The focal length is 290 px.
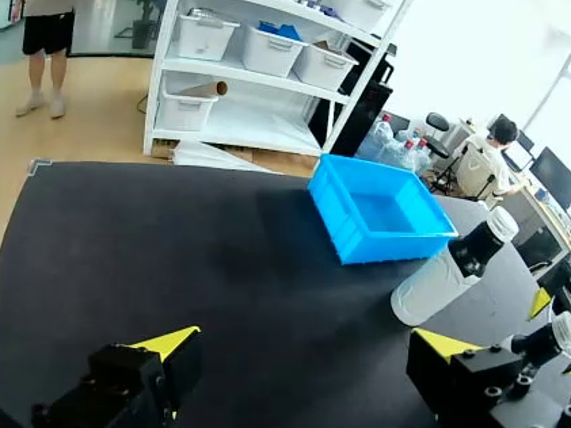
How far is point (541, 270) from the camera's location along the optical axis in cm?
159.8

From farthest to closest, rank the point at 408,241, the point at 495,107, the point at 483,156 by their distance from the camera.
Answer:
1. the point at 495,107
2. the point at 483,156
3. the point at 408,241

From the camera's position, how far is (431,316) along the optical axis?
377mm

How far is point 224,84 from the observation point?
1.34 m

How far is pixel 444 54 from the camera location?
1869 mm

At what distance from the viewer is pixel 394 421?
0.799ft

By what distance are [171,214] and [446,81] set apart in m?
2.61

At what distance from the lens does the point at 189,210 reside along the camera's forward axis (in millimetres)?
364

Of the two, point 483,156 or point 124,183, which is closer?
point 124,183

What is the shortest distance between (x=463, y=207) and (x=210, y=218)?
0.71m

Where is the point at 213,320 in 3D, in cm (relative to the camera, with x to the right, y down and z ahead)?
(-7.5, 10.8, 27.3)

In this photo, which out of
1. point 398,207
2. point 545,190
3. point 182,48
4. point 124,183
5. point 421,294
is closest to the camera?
point 421,294

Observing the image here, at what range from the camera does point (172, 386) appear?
74 millimetres

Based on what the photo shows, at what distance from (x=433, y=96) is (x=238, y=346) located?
103.42 inches

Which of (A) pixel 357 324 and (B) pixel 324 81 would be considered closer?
(A) pixel 357 324

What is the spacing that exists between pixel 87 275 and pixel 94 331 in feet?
0.21

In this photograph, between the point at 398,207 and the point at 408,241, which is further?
the point at 398,207

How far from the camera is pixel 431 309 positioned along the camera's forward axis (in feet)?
1.07

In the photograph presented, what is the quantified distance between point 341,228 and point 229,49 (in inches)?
57.48

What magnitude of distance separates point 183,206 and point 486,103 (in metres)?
3.04

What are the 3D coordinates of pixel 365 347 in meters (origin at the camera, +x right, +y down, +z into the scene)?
(0.095, 0.161, 0.309)

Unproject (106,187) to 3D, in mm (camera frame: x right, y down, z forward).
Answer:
(-246, -39, 336)

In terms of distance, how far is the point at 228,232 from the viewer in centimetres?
36.4
